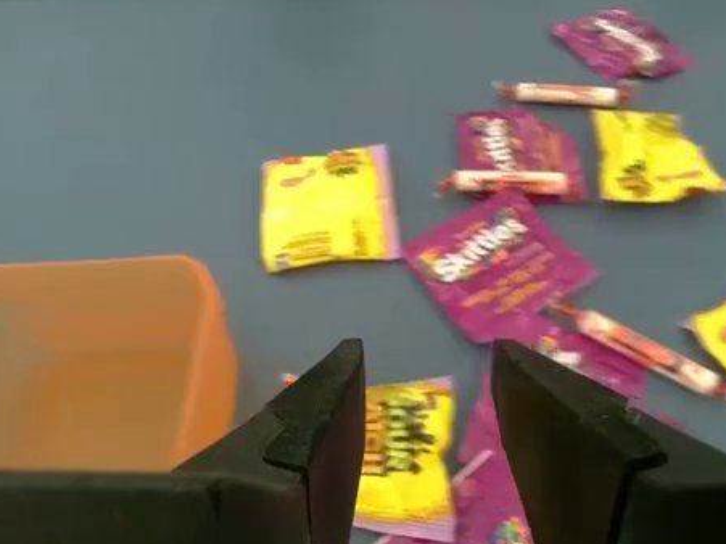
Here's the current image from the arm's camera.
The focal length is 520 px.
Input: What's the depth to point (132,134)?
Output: 14.4 in.
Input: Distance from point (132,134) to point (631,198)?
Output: 12.8 in.
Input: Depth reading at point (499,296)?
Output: 10.6 in.
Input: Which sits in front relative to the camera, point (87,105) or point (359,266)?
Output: Point (359,266).
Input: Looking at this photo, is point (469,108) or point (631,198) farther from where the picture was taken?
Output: Point (469,108).
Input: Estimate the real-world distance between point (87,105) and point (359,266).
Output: 9.9 in.
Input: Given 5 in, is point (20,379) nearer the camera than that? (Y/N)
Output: N.
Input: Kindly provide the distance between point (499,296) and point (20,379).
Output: 9.7 in.
